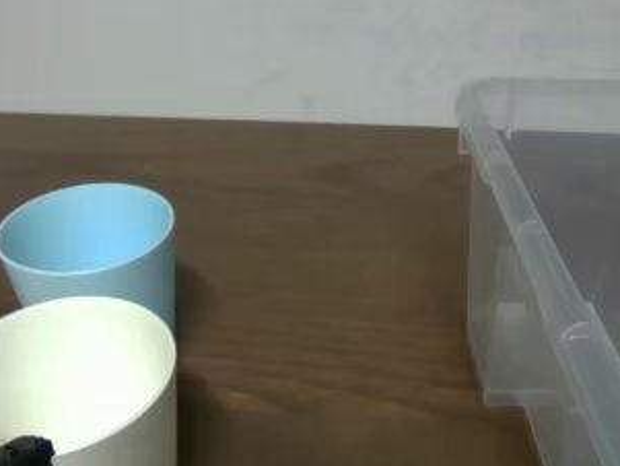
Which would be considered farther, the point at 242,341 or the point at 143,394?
the point at 242,341

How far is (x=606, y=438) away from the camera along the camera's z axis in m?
0.140

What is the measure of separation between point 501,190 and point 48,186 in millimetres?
390

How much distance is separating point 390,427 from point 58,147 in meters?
0.394

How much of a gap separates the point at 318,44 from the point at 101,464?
423 mm

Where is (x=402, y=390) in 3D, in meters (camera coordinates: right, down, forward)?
(0.047, 0.079, 0.331)

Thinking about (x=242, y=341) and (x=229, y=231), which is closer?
(x=242, y=341)

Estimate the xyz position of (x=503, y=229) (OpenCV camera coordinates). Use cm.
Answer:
(6.5, -0.1, 22.0)

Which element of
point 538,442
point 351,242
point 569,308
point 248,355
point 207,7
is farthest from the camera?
point 207,7

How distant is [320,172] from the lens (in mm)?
533

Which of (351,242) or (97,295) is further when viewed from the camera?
(351,242)

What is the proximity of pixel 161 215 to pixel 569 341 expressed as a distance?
0.212 meters

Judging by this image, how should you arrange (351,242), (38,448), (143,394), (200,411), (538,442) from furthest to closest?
(351,242) > (200,411) > (538,442) > (143,394) > (38,448)

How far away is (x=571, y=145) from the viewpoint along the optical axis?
32.2cm

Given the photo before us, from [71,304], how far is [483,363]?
0.622 feet

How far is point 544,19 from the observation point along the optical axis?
527mm

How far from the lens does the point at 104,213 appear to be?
0.339 meters

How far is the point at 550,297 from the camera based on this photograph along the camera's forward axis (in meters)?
0.179

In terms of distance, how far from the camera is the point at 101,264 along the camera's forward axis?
350 millimetres

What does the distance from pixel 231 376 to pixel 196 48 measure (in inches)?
13.01

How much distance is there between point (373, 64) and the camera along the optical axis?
56.5 cm

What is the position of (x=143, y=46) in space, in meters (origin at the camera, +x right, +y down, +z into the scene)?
(-0.140, -0.158, 0.580)

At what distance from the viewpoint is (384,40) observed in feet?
1.812
